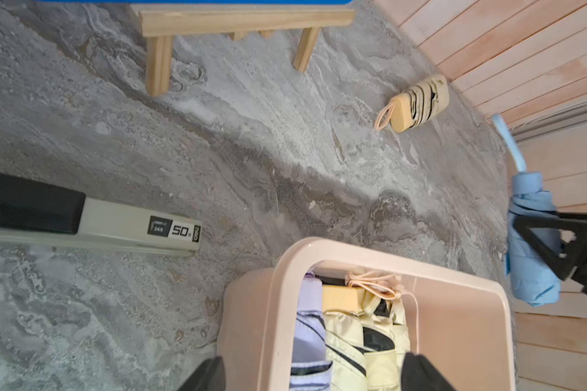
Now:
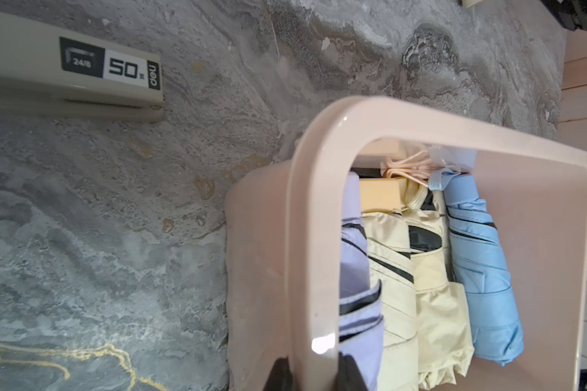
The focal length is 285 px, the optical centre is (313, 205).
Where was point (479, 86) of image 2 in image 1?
[435, 233]
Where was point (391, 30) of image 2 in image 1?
[361, 194]
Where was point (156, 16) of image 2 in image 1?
[202, 190]
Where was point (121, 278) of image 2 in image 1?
[135, 378]
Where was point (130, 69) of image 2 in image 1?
[184, 231]
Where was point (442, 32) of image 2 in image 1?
[401, 195]
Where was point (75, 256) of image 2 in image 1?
[108, 355]
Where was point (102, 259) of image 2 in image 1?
[126, 359]
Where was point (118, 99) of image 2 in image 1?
[171, 248]
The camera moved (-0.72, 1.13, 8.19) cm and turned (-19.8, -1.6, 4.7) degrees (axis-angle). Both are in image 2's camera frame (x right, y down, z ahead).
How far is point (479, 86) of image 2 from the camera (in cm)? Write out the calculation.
In image 1: (435, 233)
Lens distortion: small, but non-square pixels can throw off triangulation
Depth ≈ 39.4 cm
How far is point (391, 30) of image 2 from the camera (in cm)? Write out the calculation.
In image 1: (361, 194)
Lens distortion: small, but non-square pixels can throw off triangulation
Depth ≈ 28.7 cm
